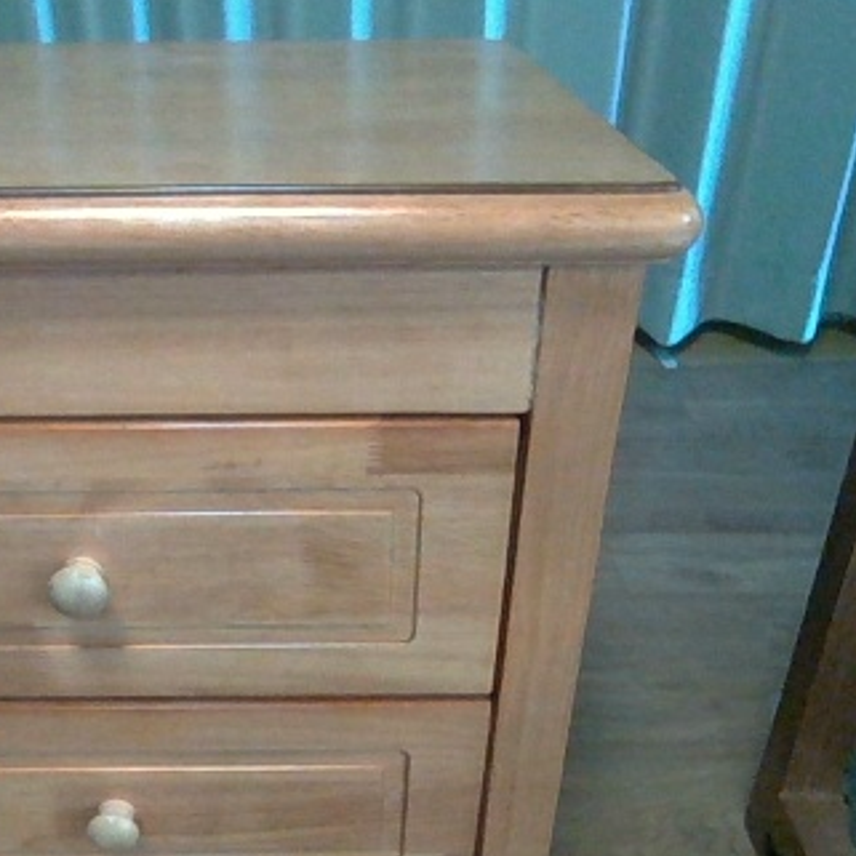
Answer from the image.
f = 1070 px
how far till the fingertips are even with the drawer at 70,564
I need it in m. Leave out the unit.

0.315

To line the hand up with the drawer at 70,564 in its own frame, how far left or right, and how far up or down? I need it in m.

left by 0.112, down by 0.186

